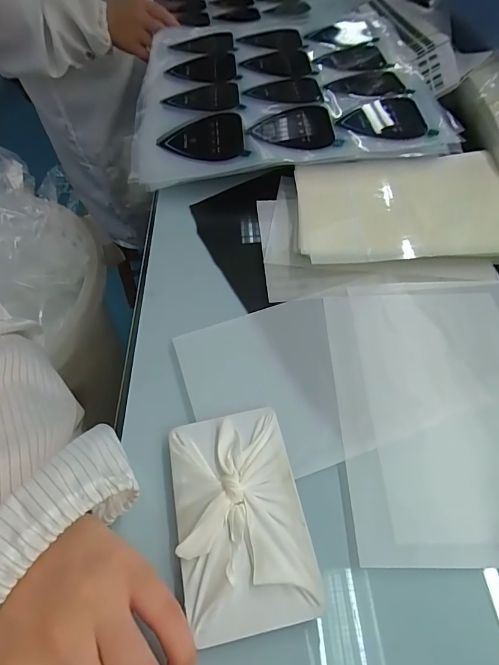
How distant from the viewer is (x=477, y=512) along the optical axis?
0.716 feet

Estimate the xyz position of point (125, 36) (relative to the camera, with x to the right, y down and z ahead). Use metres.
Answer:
(-0.209, -0.501, 0.668)

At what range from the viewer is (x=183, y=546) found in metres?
0.203

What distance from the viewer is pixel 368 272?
12.62 inches

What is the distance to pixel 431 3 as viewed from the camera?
0.656 meters

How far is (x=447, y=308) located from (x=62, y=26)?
0.710m

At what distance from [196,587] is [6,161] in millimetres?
801

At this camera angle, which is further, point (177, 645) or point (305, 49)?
point (305, 49)

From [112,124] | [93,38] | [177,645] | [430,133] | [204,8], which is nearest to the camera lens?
[177,645]

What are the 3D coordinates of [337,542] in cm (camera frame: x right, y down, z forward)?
(4.8, 11.5, 21.3)

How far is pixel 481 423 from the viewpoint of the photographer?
9.85 inches

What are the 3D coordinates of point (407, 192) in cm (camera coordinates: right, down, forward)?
(17.7, -15.7, 44.1)

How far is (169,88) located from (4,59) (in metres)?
0.378

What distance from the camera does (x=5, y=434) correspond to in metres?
0.244

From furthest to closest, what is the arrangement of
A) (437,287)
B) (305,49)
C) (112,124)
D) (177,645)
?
(112,124)
(305,49)
(437,287)
(177,645)

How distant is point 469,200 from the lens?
0.445 m

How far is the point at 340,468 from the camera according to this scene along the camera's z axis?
0.236 m

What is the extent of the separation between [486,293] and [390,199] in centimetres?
18.6

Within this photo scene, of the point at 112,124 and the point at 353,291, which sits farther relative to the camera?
the point at 112,124

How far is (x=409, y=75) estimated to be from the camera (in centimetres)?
47.0

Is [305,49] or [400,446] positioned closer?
[400,446]

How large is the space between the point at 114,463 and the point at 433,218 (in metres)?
0.448

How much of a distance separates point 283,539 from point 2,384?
0.216 m
